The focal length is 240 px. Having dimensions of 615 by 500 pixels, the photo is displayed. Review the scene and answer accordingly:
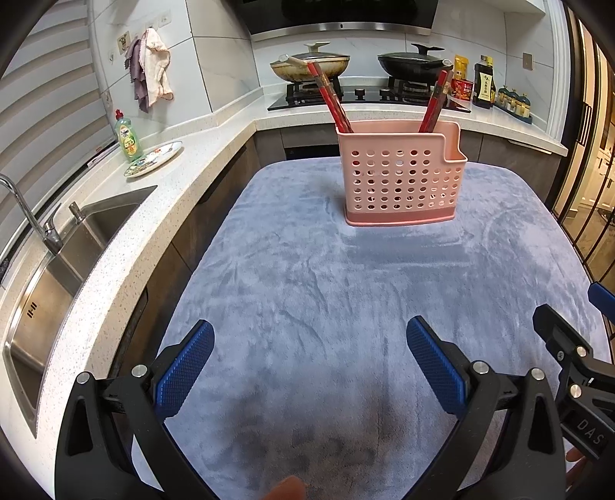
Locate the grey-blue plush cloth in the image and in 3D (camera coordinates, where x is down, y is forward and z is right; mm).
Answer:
(326, 292), at (51, 280, 22)

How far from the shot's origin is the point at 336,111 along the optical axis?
26.6cm

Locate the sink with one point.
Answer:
(57, 269)

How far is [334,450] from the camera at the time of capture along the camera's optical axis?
0.510 feet

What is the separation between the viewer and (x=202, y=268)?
339mm

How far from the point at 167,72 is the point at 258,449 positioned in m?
0.980

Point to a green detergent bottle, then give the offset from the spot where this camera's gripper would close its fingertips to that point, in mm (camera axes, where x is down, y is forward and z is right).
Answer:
(127, 137), offset (-446, 472, -659)

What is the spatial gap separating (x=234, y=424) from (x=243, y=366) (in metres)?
0.066

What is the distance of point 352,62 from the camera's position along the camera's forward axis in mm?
911

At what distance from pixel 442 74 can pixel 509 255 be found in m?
0.267

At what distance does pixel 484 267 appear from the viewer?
25.7 centimetres

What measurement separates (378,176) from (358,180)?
27 mm

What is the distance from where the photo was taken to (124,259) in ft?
0.895

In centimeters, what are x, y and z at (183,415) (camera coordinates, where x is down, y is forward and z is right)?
(18.3, 18.6, -13.7)

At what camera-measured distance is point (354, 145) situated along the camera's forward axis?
26.4 centimetres

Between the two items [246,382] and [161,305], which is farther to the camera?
[161,305]

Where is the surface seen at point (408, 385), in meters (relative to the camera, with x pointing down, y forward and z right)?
(0.131, 0.187, 0.097)

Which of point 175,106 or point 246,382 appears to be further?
point 175,106

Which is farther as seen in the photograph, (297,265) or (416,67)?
(416,67)

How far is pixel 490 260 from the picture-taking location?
0.860ft

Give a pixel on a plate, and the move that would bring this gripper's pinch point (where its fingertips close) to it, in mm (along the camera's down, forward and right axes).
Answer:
[153,164], offset (-272, 393, -429)
